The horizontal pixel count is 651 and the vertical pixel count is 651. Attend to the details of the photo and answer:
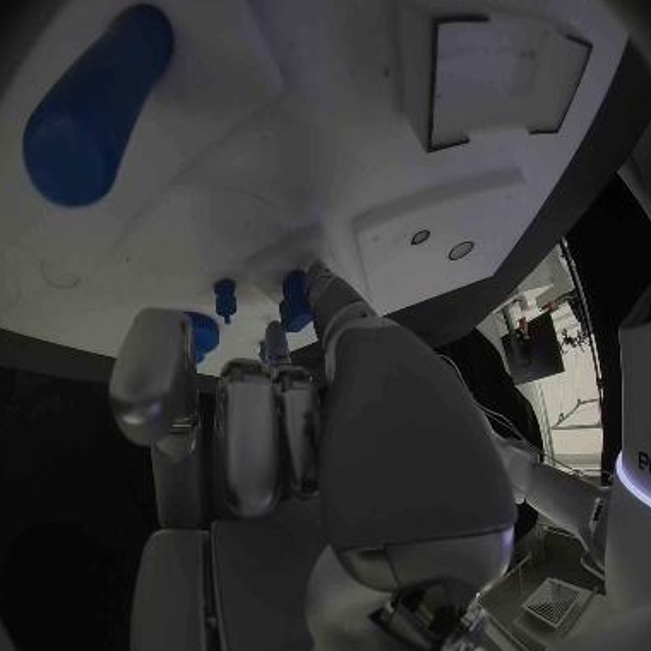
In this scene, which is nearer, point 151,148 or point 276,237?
point 151,148

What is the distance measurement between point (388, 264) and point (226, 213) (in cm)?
11.3

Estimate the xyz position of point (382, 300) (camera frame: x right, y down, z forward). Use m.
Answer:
(0.057, -0.020, 0.226)

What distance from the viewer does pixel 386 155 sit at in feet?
0.306

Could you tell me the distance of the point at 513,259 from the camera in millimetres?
222

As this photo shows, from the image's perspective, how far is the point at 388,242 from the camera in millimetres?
140

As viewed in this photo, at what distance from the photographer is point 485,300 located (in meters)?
0.345

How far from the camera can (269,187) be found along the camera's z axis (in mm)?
94

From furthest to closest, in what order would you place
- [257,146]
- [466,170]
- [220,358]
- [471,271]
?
[220,358]
[471,271]
[466,170]
[257,146]

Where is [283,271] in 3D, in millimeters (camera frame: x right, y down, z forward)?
(-25, -26, 137)

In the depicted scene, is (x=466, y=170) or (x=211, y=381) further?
(x=211, y=381)

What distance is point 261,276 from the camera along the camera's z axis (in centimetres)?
13.4

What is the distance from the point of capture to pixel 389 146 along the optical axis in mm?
90

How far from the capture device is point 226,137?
70 millimetres

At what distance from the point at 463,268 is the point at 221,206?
0.209 meters

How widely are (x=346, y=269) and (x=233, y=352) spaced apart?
15.7 centimetres

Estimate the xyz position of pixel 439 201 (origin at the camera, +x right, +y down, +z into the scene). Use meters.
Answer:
(0.065, -0.059, 0.117)

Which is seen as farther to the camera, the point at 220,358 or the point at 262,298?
the point at 220,358

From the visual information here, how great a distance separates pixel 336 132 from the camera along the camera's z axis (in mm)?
81

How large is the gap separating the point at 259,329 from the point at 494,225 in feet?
0.709

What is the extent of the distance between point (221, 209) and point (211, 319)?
0.317ft

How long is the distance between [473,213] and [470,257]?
0.064m

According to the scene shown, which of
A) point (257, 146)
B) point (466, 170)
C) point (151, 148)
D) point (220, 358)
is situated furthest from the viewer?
point (220, 358)
